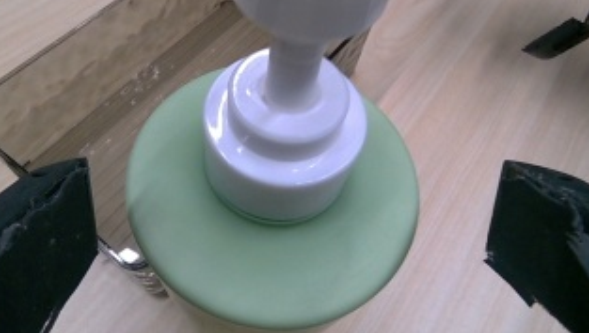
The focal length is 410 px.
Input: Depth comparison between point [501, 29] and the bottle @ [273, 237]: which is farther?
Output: Point [501, 29].
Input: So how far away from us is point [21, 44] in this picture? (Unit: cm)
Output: ~34.5 centimetres.
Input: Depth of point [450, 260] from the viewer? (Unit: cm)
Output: ~30.1 centimetres.
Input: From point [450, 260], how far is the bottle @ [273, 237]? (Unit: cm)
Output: ~23.5 centimetres.
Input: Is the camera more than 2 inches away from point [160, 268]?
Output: Yes.
